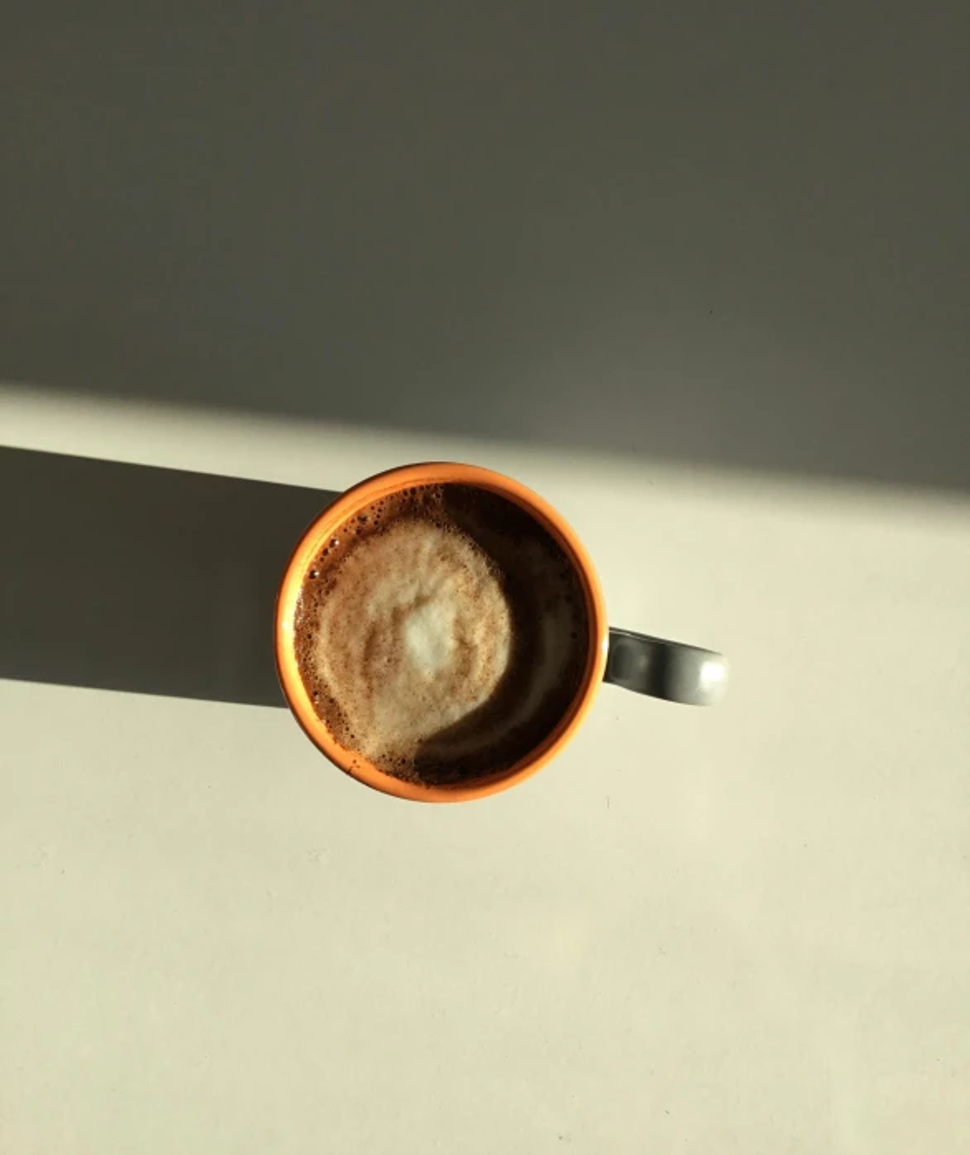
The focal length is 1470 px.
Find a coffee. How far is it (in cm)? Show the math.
Pixel: (441, 634)
Opposite edges: (421, 780), (460, 485)
Size in the image = sqrt((460 - 421)**2 + (780 - 485)**2) = 298 px
True size ~ 7.8 cm
Depth = focal length * true size / size in the image = 1470 * 7.8 / 298 = 38.5 cm
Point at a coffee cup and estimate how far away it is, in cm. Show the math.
Pixel: (431, 627)
Opposite edges: (282, 591), (725, 684)
Size in the image = sqrt((725 - 282)**2 + (684 - 591)**2) = 453 px
True size ~ 11.7 cm
Depth = focal length * true size / size in the image = 1470 * 11.7 / 453 = 38.0 cm
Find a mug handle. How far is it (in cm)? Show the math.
Pixel: (666, 669)
Opposite edges: (606, 654), (725, 685)
Size in the image = sqrt((725 - 606)**2 + (685 - 654)**2) = 123 px
True size ~ 3.0 cm
Depth = focal length * true size / size in the image = 1470 * 3.0 / 123 = 35.9 cm
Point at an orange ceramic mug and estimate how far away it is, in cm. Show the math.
Pixel: (601, 654)
Opposite edges: (280, 594), (724, 684)
Size in the image = sqrt((724 - 280)**2 + (684 - 594)**2) = 453 px
True size ~ 11.2 cm
Depth = focal length * true size / size in the image = 1470 * 11.2 / 453 = 36.3 cm
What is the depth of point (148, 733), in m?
0.413
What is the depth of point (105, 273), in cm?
41.0
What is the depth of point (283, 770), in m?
0.414
